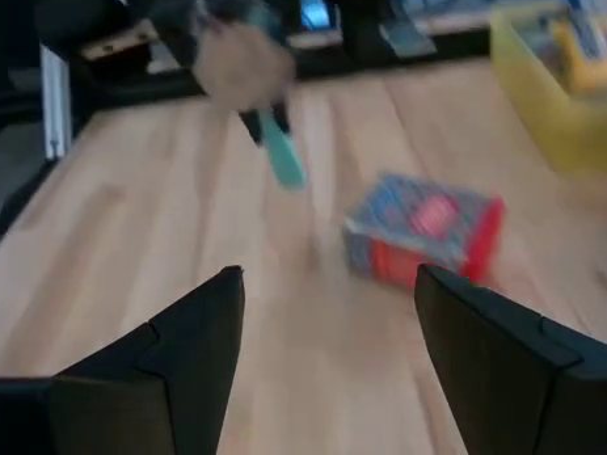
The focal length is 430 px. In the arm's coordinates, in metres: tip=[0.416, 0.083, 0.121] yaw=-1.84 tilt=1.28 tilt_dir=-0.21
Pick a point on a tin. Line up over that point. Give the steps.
Tin: at (422, 230)
Going straight down, the gripper lands: below the picture
Error right in the picture: about 0.046 m
Error up in the picture: about 0.119 m
Picture right, in the arm's axes = (cos(yaw), sin(yaw)) = (cos(-1.84), sin(-1.84)) = (-0.266, -0.964)
Picture up, in the arm's axes = (-sin(yaw), cos(yaw)) = (0.964, -0.266)
Move = error right * picture right + error up * picture up = 0.046 * (-0.266, -0.964) + 0.119 * (0.964, -0.266) = (0.102, -0.076) m
New position = tip + move = (0.416, 0.083) + (0.102, -0.076) = (0.518, 0.007) m
Distance to move = sqrt(0.102^2 + (-0.076)^2) = 0.127 m
Lined up to begin with (within 0.02 m)? 0.127 >= 0.02, so no
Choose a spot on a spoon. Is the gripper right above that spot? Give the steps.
Spoon: at (237, 54)
Going straight down, the gripper lands: below the picture
Error right in the picture: about -0.036 m
Error up in the picture: about 0.132 m
Picture right, in the arm's axes = (cos(yaw), sin(yaw)) = (cos(-1.84), sin(-1.84)) = (-0.266, -0.964)
Picture up, in the arm's axes = (-sin(yaw), cos(yaw)) = (0.964, -0.266)
Move = error right * picture right + error up * picture up = -0.036 * (-0.266, -0.964) + 0.132 * (0.964, -0.266) = (0.137, 0.000) m
New position = tip + move = (0.416, 0.083) + (0.137, 0.000) = (0.553, 0.083) m
Distance to move = sqrt(0.137^2 + 0.000^2) = 0.137 m
Lined up (within 0.02 m)? 0.137 >= 0.02, so no
